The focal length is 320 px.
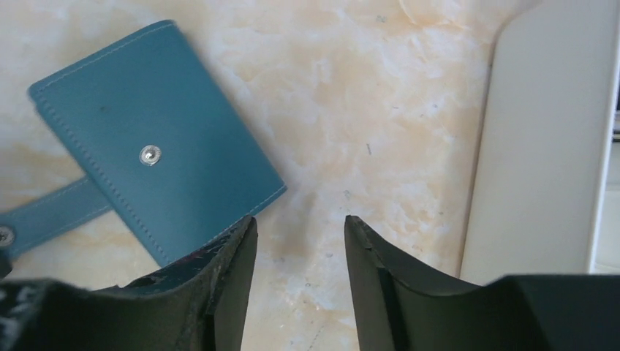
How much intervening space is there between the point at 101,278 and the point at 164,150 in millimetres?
77

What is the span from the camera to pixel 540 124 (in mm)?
170

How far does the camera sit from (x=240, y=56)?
17.9 centimetres

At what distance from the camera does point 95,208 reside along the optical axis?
0.528 feet

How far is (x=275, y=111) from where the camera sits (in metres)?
0.18

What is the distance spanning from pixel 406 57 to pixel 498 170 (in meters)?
0.09

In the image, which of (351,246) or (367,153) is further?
(367,153)

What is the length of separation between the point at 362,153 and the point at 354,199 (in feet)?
0.10

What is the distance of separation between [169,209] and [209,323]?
8.4 cm

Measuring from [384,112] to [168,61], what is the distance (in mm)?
127

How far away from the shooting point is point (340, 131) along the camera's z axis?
194mm

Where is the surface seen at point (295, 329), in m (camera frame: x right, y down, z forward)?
(-0.009, 0.091, 0.188)

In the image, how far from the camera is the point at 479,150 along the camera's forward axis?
0.22 m

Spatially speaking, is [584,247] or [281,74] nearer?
[584,247]

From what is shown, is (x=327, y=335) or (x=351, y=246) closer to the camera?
(x=351, y=246)

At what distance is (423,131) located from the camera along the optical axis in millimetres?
208

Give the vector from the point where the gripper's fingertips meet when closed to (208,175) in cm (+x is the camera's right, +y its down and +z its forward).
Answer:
(-4.7, -2.1, 0.8)

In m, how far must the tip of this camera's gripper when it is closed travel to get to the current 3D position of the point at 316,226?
0.04

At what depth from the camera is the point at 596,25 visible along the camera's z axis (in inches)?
5.89

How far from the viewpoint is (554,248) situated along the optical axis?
0.15 metres

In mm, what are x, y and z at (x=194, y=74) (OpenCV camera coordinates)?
(-57, -50, 154)

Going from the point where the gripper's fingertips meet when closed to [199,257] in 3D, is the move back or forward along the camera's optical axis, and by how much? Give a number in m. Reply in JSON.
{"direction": "back", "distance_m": 0.056}

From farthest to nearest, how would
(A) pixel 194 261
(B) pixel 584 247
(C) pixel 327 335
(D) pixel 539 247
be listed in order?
(C) pixel 327 335 > (D) pixel 539 247 > (B) pixel 584 247 > (A) pixel 194 261

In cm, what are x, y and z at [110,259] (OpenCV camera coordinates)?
(-10.4, 4.3, 16.4)

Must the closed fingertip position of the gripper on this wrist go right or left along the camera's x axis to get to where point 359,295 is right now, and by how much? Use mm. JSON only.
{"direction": "right", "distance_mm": 24}

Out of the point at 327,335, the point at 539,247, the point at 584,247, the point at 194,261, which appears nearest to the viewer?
the point at 194,261

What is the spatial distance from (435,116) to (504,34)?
0.242 ft
